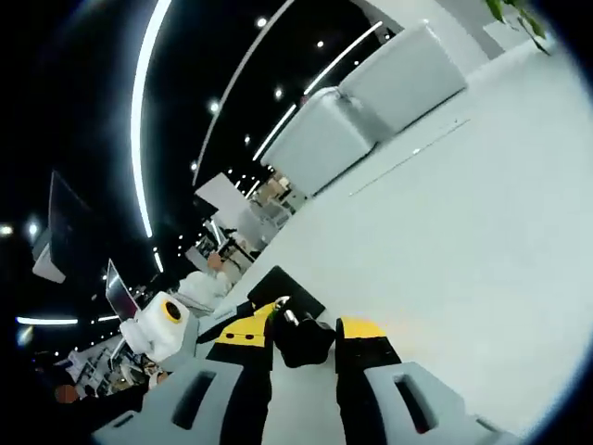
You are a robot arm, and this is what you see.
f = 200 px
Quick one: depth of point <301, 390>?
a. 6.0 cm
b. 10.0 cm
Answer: b.
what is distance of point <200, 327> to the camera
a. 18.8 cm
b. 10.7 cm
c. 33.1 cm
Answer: a.
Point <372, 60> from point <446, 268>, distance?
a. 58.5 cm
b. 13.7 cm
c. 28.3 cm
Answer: a.
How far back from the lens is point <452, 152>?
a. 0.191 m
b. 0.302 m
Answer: a.
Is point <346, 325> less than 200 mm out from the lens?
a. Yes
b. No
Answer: a.
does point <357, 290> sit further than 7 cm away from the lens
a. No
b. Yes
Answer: b.
